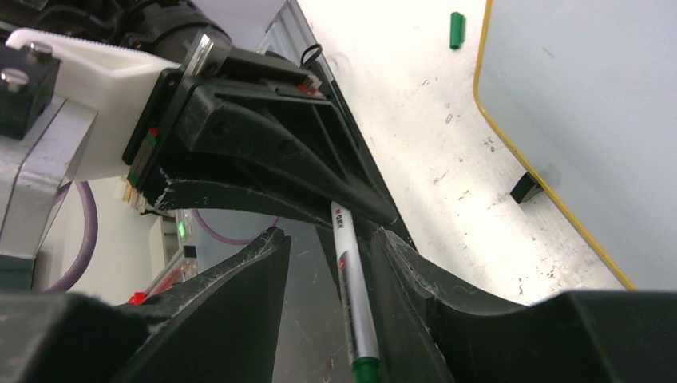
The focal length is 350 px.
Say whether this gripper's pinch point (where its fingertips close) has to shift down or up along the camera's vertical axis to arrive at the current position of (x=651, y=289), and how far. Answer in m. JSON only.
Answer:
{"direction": "down", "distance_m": 0.047}

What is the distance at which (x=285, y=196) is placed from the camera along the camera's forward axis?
0.570 ft

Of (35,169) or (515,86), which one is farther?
(515,86)

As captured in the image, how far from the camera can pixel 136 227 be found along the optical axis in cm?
281.1

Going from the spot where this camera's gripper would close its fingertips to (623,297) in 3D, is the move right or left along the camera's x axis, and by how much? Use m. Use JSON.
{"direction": "right", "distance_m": 0.030}

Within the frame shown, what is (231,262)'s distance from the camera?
0.099 metres

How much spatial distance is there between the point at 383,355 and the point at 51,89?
0.136m

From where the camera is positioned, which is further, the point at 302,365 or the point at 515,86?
the point at 302,365

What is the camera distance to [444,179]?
0.381 meters

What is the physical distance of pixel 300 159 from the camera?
0.159 metres

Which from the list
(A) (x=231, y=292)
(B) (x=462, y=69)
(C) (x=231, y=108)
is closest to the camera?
(A) (x=231, y=292)

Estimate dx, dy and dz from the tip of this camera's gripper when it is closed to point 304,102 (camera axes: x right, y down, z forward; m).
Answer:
(-0.013, -0.063, 0.028)

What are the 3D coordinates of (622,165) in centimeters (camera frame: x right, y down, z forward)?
(17.1, -1.5, 20.5)

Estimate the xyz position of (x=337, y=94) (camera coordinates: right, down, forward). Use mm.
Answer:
(2, -147, 529)

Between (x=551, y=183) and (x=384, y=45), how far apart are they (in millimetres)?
296

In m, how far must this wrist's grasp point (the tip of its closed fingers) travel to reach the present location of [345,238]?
0.012

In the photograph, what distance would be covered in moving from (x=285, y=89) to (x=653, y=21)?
174 mm

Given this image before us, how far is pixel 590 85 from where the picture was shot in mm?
203

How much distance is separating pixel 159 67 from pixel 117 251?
2972 millimetres

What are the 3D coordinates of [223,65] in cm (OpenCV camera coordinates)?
(-4.8, -5.4, 14.8)

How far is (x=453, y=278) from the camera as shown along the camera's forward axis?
0.291ft

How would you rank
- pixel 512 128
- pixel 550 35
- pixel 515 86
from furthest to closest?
pixel 512 128
pixel 515 86
pixel 550 35

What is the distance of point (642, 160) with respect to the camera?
0.191m

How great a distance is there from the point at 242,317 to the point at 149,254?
3.040 metres

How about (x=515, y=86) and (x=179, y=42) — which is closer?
(x=179, y=42)

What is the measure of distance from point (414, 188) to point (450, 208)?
0.171 ft

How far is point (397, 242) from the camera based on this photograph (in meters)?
0.119
